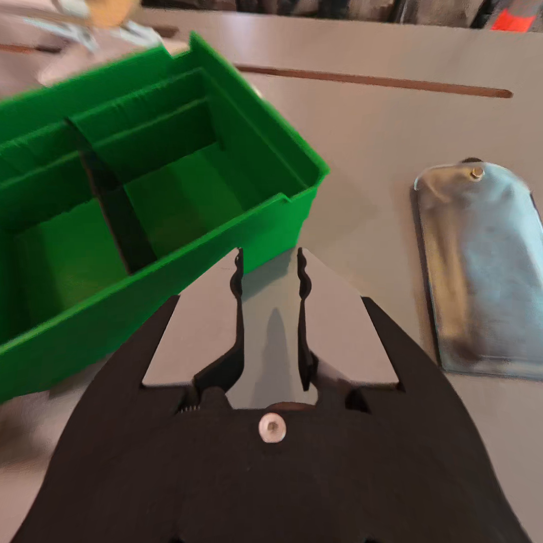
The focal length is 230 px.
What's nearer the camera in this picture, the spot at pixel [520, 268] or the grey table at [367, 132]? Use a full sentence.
Comparing how far the spot at pixel [520, 268] and the grey table at [367, 132] are from the camera, the nearer is the spot at pixel [520, 268].
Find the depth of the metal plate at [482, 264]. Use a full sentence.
From where the picture was taken, the metal plate at [482, 264] is about 21.4 cm away.
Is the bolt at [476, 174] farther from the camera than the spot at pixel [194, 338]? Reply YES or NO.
YES.
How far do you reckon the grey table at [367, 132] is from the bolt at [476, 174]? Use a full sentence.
The grey table at [367, 132] and the bolt at [476, 174] sit about 13.6 cm from each other.
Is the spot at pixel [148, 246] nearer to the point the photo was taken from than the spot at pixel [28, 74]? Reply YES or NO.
YES.
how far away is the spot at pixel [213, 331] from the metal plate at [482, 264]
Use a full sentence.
The spot at pixel [213, 331] lies at a distance from the metal plate at [482, 264] of about 25.8 cm.
